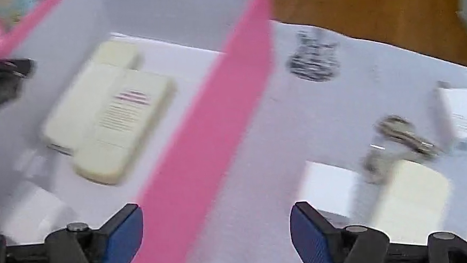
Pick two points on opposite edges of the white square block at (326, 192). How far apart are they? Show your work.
True size: about 4.2 cm
Opposite edges: (300, 185), (354, 200)
Size in the image = sqrt((354 - 300)^2 + (200 - 185)^2) = 56 px
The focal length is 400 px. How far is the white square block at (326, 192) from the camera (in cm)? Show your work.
Depth = focal length * true size / size in the image = 400 * 4.2 / 56 = 30.0 cm
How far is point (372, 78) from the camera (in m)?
0.369
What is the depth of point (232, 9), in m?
0.369
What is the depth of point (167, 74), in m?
0.413
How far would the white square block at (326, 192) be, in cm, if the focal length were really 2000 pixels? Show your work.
Depth = focal length * true size / size in the image = 2000 * 4.2 / 56 = 150.0 cm
